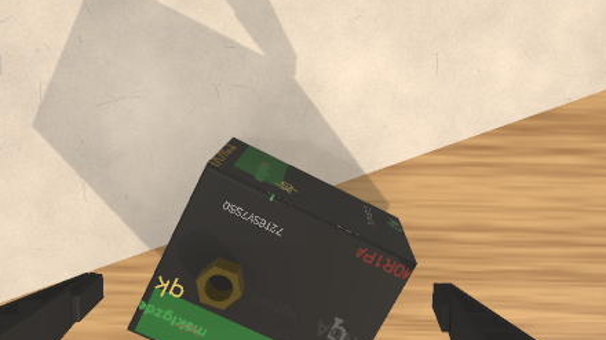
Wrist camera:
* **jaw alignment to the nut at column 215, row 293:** Left 1.7 cm; down 0.2 cm
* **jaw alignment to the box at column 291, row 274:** Right 0.7 cm; up 0.3 cm
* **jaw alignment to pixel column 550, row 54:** Right 10.5 cm; up 7.5 cm
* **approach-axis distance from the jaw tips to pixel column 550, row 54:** 4.8 cm
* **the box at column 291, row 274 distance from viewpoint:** 15.9 cm
